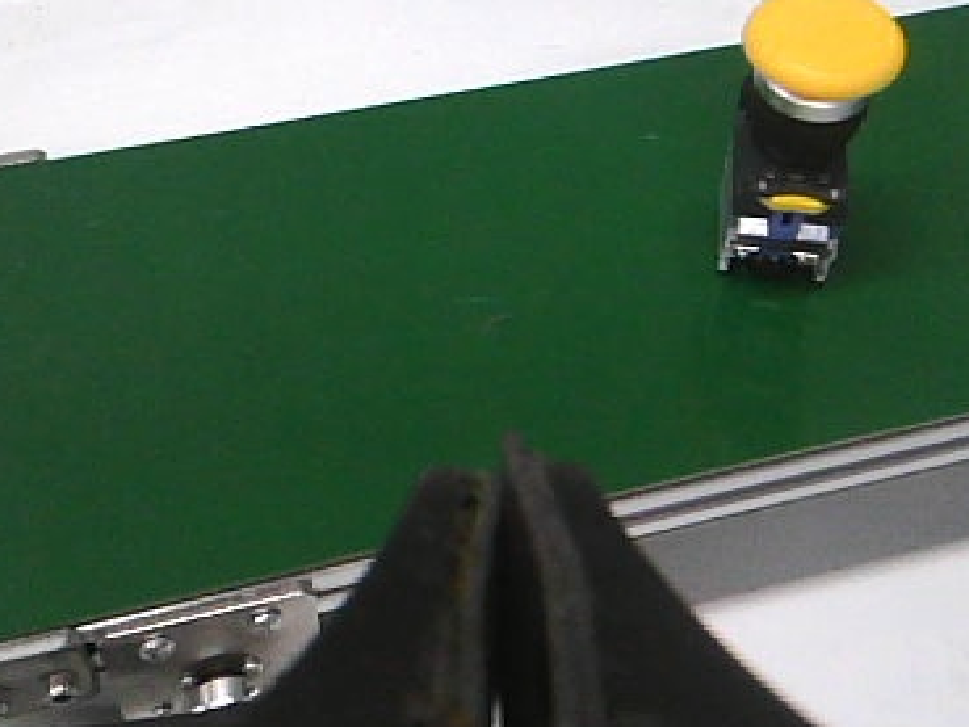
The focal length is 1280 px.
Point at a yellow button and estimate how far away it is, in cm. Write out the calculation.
Pixel: (820, 40)
Endpoints: (744, 43), (904, 43)
Size in the image = 904 - 744 = 160 px
True size ≈ 3.7 cm
Distance = focal length · true size / size in the image = 1280 · 3.7 / 160 = 29.6 cm
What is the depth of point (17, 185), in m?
0.373
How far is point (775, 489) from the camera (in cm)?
32.6
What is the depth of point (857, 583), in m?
0.371
